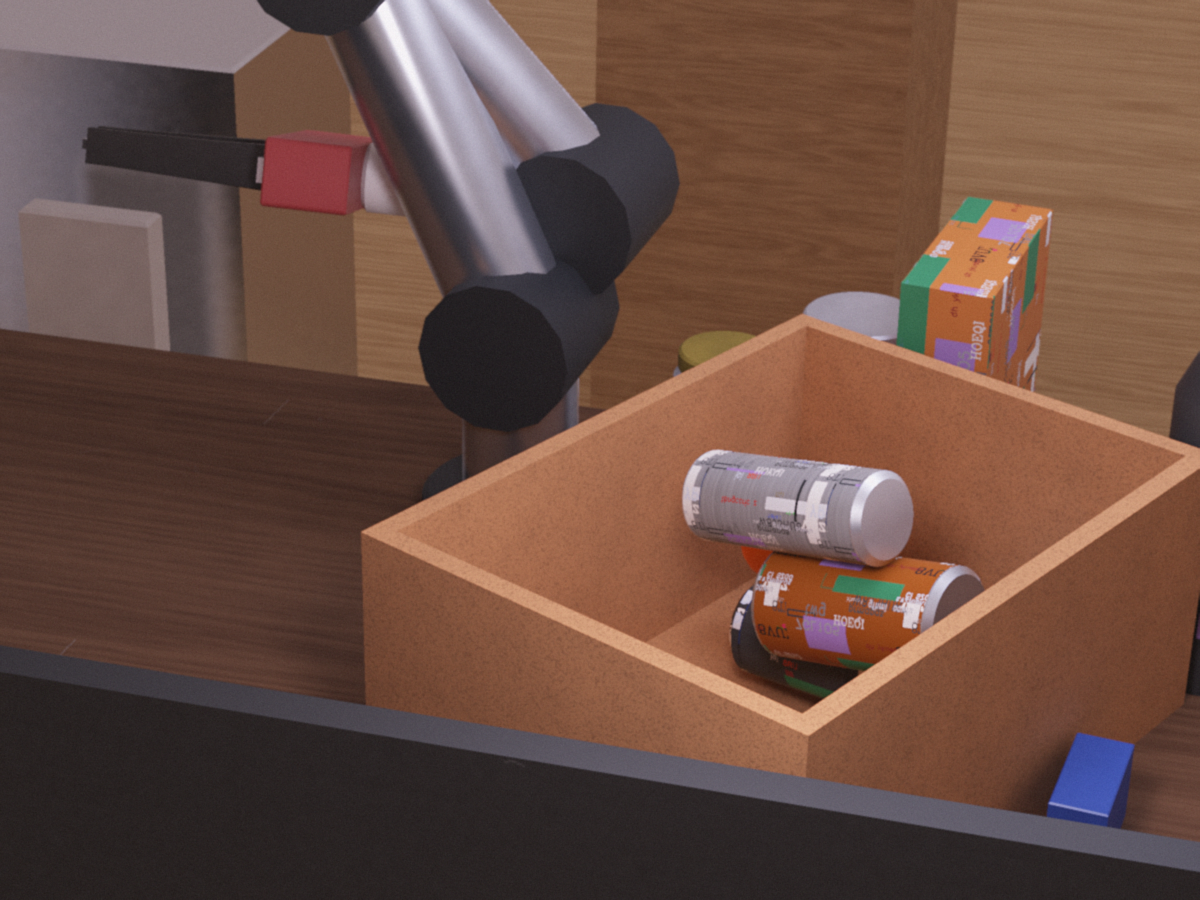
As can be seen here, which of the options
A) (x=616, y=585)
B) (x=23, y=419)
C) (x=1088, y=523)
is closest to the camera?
(x=1088, y=523)

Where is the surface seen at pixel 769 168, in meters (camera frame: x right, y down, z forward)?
(0.232, -0.385, 3.519)

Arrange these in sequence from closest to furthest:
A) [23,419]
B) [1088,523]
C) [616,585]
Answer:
1. [1088,523]
2. [616,585]
3. [23,419]

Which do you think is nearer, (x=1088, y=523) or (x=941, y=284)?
(x=1088, y=523)

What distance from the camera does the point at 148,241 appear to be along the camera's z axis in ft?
8.761

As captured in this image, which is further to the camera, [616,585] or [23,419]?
[23,419]

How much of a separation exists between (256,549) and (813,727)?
0.601 metres

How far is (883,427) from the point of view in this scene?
5.356 feet

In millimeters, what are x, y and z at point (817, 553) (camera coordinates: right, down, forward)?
(120, 57, 1421)

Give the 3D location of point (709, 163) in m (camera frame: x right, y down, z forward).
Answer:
(0.151, -0.394, 3.539)

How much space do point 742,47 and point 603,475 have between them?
2.017m

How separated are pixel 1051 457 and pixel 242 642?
0.514 metres

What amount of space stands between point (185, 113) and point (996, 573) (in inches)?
53.30

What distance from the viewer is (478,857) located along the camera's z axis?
42.32 inches

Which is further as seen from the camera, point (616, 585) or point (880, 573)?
point (616, 585)

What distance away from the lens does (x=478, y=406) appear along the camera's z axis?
1.652 metres

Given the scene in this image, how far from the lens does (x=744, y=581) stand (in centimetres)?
168.4

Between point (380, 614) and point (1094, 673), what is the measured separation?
1.323 feet

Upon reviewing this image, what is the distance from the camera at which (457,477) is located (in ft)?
5.719

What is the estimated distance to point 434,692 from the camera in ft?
4.576

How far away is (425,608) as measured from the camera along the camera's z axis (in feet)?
4.513

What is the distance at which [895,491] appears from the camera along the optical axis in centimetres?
140.6

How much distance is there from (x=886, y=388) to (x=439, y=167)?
1.028 feet
